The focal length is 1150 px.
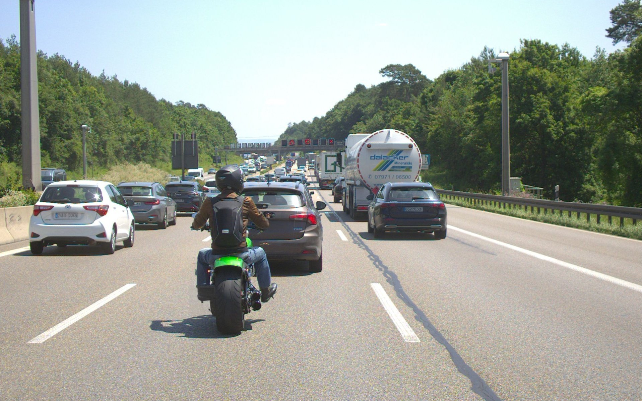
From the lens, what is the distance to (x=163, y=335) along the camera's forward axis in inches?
434

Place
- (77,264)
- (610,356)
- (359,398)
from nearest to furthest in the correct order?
(359,398), (610,356), (77,264)

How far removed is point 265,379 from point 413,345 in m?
2.21

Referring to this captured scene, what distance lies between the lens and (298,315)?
12918 millimetres

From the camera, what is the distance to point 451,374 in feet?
29.7

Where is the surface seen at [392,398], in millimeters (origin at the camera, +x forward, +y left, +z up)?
(7965, -493, -1366)

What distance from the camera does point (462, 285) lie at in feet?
54.7

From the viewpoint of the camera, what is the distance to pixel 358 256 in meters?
22.7

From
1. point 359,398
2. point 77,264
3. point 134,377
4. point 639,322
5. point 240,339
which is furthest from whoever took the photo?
point 77,264

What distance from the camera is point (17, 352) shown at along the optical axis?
33.0 feet

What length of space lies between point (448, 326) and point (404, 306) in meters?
1.79

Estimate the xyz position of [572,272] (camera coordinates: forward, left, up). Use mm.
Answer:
(19141, -4193, -1194)

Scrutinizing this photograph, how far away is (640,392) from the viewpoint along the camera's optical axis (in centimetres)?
829

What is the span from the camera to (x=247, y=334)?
10.8m

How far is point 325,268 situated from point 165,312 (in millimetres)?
5609

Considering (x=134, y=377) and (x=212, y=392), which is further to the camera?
(x=134, y=377)

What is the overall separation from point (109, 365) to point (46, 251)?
14.0 meters

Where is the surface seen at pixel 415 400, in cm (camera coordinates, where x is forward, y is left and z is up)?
(790, -65, -136)

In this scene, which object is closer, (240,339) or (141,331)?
(240,339)

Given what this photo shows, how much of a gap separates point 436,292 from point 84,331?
19.2 ft

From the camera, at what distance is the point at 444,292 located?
15659 millimetres

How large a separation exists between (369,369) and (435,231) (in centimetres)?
2061
